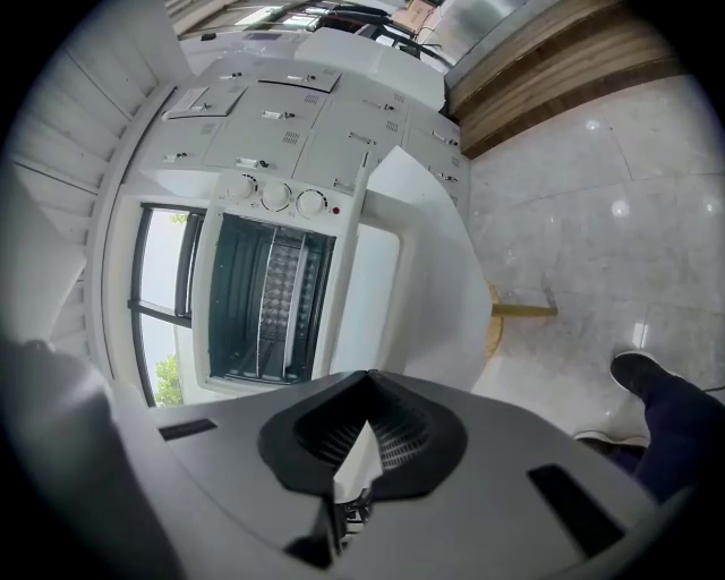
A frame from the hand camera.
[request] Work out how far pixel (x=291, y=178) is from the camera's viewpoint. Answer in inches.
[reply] 23.7
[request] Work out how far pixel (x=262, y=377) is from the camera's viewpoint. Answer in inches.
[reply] 11.8
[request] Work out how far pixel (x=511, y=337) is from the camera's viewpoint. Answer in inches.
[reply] 22.6
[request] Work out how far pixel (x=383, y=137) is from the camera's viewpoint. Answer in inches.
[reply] 27.6
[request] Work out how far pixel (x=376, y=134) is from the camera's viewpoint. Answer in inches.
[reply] 27.1
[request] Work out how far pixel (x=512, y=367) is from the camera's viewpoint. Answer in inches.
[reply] 21.1
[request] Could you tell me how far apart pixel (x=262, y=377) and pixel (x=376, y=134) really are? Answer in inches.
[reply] 42.2
